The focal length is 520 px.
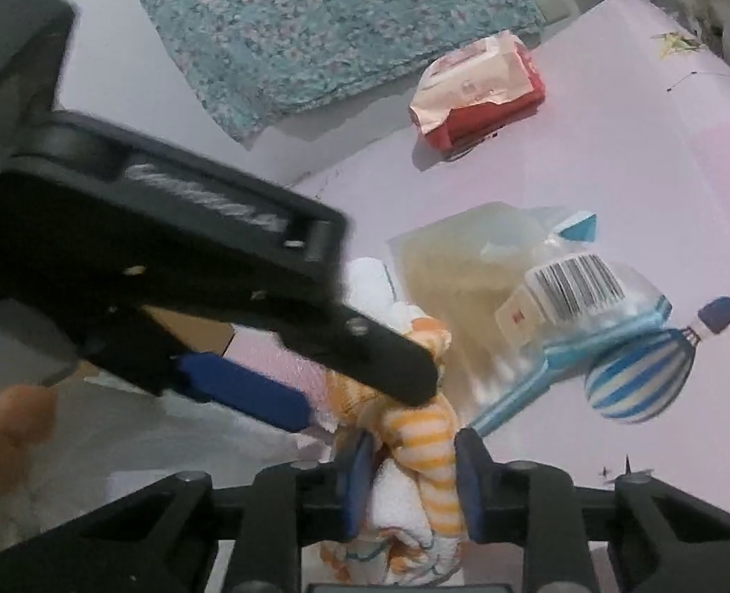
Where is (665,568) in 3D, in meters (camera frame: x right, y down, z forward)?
(0.039, 0.035, 0.053)

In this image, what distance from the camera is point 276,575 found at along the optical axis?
0.062 metres

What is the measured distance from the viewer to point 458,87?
1.406ft

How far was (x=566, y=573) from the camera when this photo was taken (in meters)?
0.059

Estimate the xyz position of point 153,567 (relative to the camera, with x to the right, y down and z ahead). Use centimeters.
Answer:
(-2.9, 3.5, 5.8)

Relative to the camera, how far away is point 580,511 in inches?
2.99

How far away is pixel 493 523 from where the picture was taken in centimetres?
8.8

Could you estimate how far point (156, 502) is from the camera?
80 mm

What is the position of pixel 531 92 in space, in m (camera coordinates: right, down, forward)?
(0.136, -0.175, 0.403)

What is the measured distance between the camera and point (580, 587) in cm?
5.6

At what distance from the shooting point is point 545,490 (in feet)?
0.281

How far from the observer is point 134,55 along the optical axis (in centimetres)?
148.9
